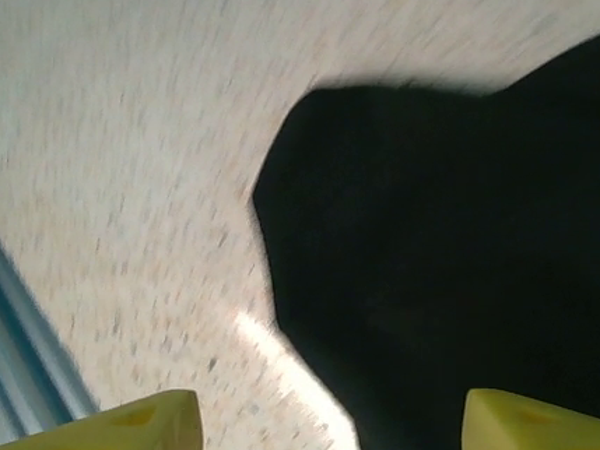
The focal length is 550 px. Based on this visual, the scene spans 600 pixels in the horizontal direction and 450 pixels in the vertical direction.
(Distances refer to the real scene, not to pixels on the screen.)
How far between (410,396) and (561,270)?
0.062m

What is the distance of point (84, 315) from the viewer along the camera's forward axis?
28.8 cm

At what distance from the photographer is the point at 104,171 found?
0.977 ft

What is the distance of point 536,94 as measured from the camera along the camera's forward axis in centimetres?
18.3

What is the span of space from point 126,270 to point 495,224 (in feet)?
0.601

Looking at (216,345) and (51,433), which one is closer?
(51,433)

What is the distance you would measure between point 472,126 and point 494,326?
0.068m

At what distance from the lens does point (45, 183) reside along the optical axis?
0.321 m

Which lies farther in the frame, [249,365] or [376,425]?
[249,365]

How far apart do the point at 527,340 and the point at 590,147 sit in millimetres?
63

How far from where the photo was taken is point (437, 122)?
0.632ft

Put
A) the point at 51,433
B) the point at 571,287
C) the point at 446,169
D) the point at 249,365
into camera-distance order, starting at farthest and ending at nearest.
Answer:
the point at 249,365 > the point at 446,169 > the point at 571,287 > the point at 51,433

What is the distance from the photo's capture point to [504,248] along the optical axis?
0.570ft

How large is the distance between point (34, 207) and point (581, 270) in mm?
289

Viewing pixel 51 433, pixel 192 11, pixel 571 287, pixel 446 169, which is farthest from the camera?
pixel 192 11

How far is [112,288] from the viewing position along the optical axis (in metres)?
0.281

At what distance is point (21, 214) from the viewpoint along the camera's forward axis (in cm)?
32.8

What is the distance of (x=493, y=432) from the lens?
0.078 meters

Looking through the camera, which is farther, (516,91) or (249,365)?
(249,365)

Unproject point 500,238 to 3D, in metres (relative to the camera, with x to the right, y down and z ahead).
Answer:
(0.065, 0.004, 0.175)

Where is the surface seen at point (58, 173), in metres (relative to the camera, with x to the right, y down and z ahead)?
(-0.138, -0.029, 0.317)

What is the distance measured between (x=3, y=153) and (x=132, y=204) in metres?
0.124

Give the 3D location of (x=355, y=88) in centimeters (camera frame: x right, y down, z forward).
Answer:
(2.3, -5.5, 22.1)
